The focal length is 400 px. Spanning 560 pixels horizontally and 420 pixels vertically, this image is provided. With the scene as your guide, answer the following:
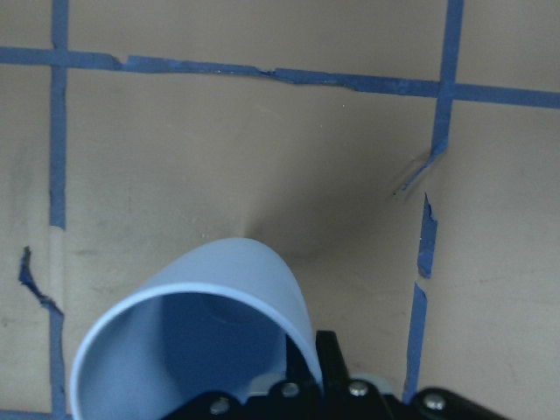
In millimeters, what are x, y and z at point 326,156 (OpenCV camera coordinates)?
(26, -32, 251)

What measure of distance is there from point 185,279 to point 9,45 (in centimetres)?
20.9

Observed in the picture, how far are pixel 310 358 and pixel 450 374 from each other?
18.9cm

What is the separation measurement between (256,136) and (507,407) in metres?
0.25

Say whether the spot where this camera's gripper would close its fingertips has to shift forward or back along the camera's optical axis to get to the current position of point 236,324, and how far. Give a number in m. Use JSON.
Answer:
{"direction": "forward", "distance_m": 0.065}

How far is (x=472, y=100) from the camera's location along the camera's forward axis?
248 millimetres

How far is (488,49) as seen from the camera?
244mm

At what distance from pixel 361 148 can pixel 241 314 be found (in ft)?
0.40

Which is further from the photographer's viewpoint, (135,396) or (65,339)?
(65,339)

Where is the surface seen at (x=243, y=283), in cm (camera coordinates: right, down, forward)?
(-1.4, 2.6, 13.9)

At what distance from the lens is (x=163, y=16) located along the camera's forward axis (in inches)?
9.43

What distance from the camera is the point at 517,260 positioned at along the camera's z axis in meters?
0.26

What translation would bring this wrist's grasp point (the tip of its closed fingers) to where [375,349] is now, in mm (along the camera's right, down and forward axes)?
(49, 34, 108)

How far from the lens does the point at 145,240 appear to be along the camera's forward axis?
257 mm

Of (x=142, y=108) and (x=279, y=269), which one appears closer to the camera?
(x=279, y=269)

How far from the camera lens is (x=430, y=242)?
259 millimetres

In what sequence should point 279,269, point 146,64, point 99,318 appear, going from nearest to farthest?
point 279,269, point 146,64, point 99,318

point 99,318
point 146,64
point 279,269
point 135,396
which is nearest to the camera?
point 135,396

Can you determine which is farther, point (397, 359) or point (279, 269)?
point (397, 359)

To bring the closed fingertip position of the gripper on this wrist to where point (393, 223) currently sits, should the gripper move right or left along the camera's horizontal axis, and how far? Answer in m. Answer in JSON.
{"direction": "right", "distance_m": 0.058}

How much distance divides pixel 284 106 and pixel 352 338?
0.16 meters

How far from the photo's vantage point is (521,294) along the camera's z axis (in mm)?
264

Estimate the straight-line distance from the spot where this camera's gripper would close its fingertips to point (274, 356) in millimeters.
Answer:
48

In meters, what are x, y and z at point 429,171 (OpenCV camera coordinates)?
(0.090, -0.022, 0.253)

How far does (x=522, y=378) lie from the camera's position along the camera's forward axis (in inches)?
10.69

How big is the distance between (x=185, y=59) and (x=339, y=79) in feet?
0.30

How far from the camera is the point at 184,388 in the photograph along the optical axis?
175 millimetres
